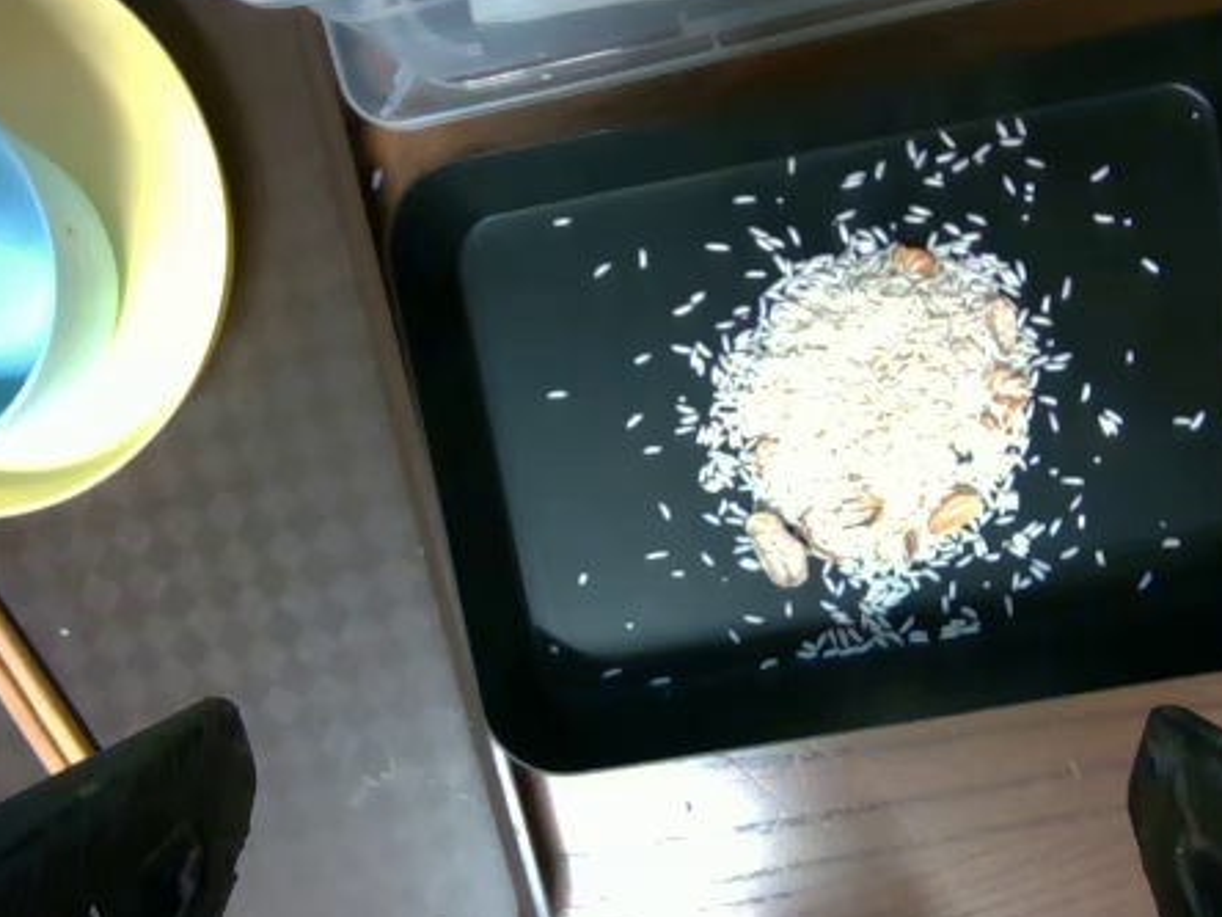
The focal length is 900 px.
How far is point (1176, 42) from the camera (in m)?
0.260
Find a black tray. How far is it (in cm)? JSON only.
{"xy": [1193, 103], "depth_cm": 28.0}
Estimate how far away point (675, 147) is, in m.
0.280
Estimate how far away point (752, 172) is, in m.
0.289
